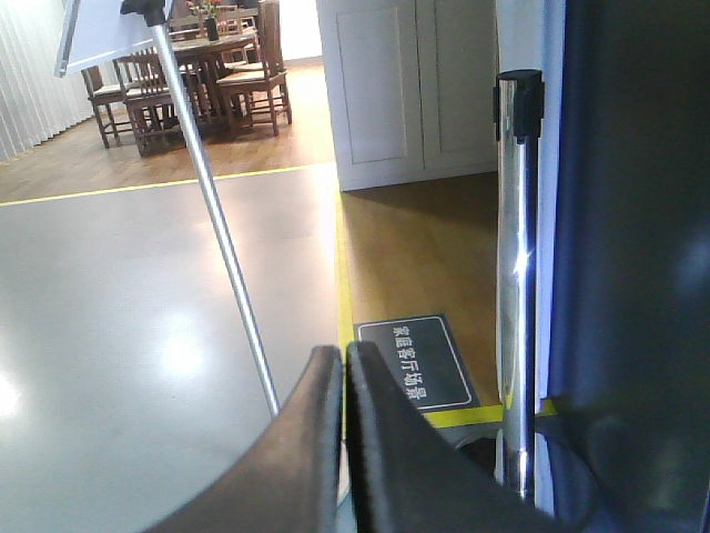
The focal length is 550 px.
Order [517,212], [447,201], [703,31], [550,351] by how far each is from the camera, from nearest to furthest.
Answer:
[703,31], [517,212], [550,351], [447,201]

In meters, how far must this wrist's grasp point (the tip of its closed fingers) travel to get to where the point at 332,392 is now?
0.03

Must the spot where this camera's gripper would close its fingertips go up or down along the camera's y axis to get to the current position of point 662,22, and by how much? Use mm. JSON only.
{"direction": "up", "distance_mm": 312}

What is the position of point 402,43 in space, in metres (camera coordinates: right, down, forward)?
(0.301, -0.991, 2.742)

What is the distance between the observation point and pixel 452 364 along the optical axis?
1.58m

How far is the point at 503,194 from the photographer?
89.3 cm

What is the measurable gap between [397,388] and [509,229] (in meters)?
0.86

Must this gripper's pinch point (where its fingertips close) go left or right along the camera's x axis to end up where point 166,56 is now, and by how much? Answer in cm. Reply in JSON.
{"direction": "left", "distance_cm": 26.0}

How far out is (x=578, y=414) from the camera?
1183 millimetres

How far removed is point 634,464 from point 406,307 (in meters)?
0.98

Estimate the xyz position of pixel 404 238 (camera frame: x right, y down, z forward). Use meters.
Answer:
(0.274, -0.020, 2.396)

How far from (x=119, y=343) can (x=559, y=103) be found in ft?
5.32

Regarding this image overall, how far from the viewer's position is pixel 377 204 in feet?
9.21

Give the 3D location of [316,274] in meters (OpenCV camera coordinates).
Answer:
(-0.100, 0.129, 2.195)

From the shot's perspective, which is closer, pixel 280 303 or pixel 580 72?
pixel 580 72

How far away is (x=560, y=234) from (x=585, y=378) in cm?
29.9

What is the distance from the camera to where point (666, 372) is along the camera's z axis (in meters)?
0.81

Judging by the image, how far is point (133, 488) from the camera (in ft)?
4.36

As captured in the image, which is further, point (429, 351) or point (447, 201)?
point (447, 201)

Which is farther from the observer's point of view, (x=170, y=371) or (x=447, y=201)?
(x=447, y=201)

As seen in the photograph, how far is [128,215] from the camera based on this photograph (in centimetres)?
318.3

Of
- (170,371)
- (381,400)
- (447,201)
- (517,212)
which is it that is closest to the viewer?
(381,400)

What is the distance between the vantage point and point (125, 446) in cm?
145.9

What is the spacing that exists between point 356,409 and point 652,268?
0.85 m

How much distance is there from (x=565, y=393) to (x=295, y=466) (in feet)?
4.30

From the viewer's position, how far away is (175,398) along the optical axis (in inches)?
63.52

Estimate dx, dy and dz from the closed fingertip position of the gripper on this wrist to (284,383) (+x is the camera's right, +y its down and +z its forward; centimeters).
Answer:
(-16.7, 38.1, 148.2)
